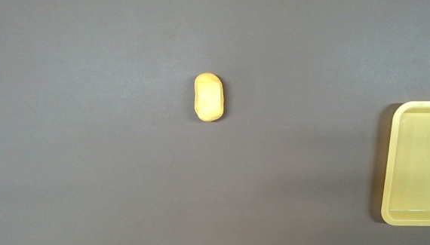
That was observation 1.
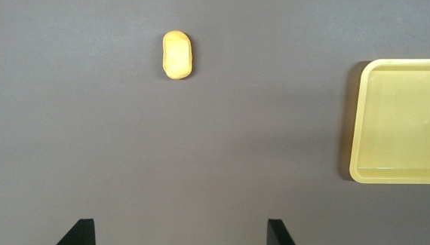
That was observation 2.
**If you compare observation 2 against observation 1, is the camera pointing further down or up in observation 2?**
down

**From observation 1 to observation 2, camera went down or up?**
down

